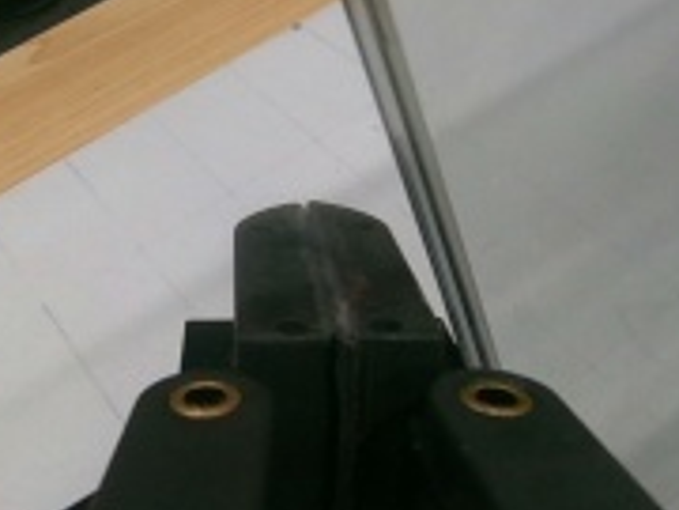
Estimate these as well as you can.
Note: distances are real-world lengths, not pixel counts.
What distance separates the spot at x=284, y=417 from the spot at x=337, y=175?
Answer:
approx. 150 mm
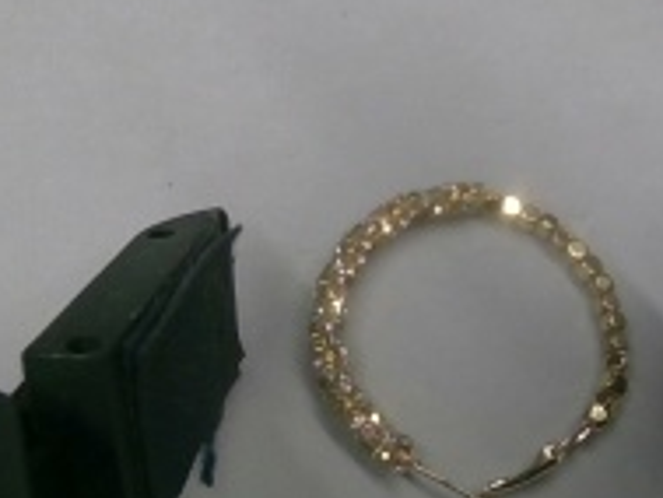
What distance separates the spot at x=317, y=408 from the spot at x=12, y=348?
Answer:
approx. 43 mm
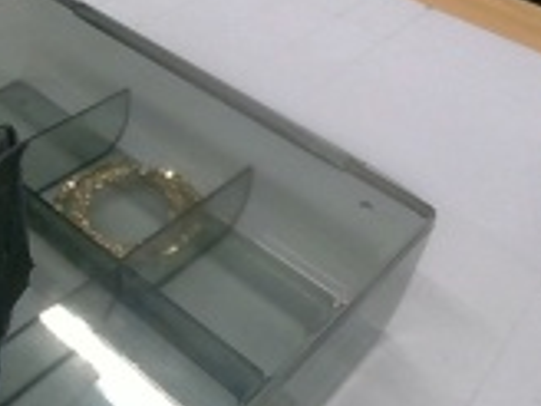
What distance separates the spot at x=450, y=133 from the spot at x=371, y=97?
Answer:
approx. 38 mm
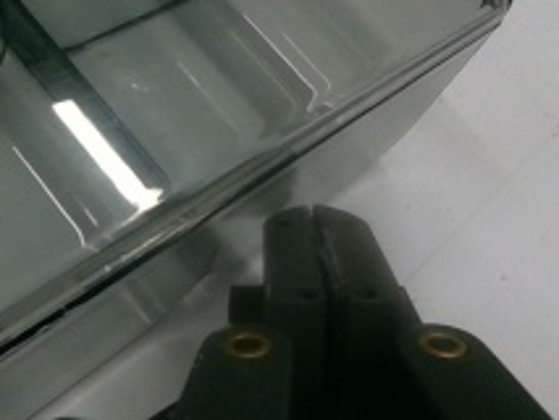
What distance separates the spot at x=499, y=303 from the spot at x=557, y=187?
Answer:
approx. 39 mm
